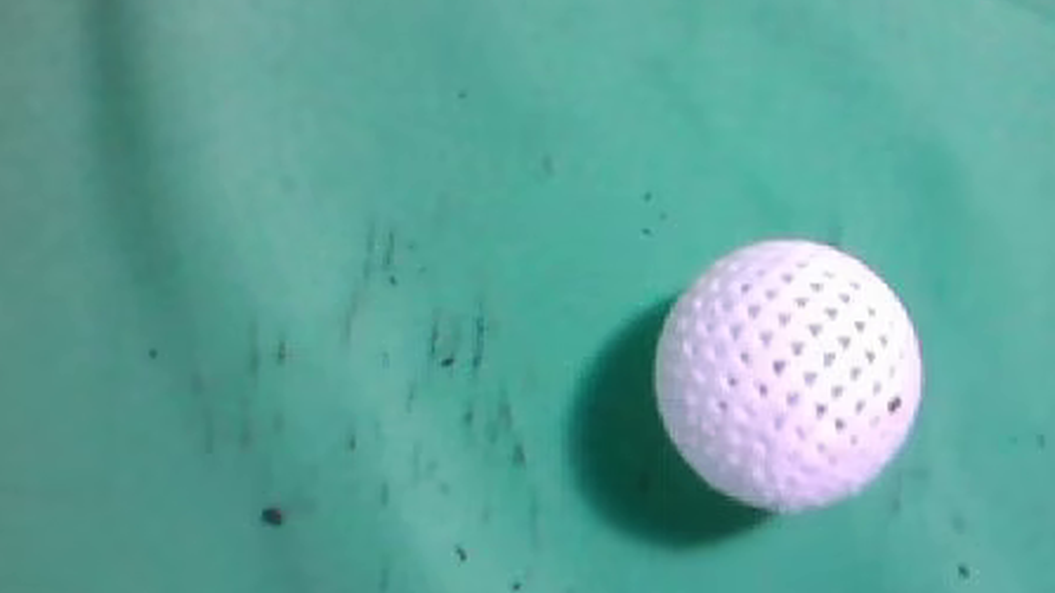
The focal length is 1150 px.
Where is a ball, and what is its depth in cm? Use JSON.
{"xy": [789, 369], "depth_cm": 16.2}
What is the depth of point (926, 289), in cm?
19.8
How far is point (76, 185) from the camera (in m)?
0.196
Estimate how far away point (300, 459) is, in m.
0.198
